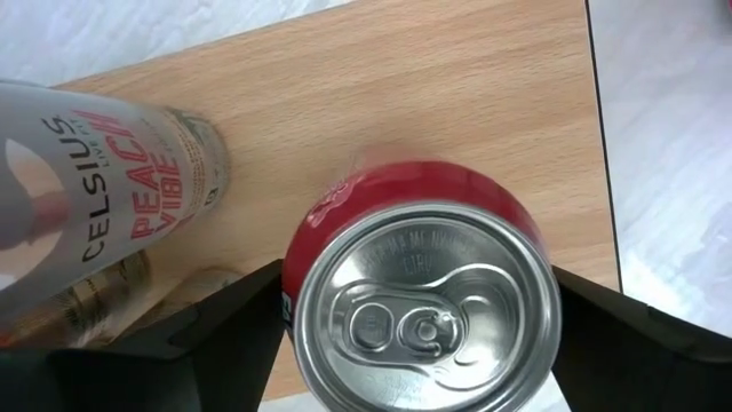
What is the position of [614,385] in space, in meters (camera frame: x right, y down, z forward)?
(0.047, 0.034, 0.070)

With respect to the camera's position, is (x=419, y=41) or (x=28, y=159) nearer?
(x=28, y=159)

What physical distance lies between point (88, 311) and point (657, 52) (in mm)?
327

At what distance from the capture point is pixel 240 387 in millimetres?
76

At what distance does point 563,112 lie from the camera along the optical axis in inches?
7.01

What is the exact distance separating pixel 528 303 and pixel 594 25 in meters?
0.210

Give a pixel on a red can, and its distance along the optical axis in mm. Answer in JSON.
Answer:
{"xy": [423, 285], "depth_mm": 79}

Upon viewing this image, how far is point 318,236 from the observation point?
3.20 inches

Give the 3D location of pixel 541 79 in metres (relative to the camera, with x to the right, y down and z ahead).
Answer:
(0.081, -0.062, 0.174)

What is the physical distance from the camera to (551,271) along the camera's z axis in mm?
77

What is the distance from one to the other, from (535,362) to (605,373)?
0.51 inches

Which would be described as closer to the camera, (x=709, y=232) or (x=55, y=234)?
(x=55, y=234)

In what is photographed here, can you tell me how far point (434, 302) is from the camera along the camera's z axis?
0.079 m

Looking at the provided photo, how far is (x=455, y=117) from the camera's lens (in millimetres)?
176

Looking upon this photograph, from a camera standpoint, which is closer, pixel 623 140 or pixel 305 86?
pixel 305 86

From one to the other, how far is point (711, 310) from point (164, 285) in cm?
35.7

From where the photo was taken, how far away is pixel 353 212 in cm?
7.8

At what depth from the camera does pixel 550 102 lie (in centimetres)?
17.7
